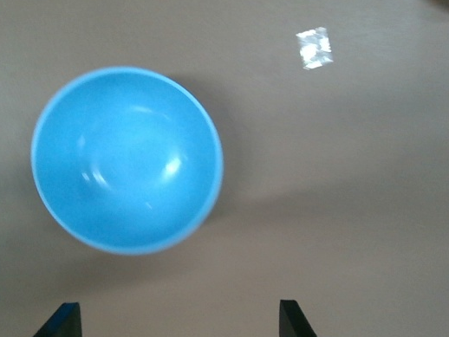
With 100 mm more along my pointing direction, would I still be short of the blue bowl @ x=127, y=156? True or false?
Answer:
true
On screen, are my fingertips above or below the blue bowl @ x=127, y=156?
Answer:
below
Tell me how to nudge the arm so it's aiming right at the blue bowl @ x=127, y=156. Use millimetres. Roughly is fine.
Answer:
53 mm left and 72 mm up
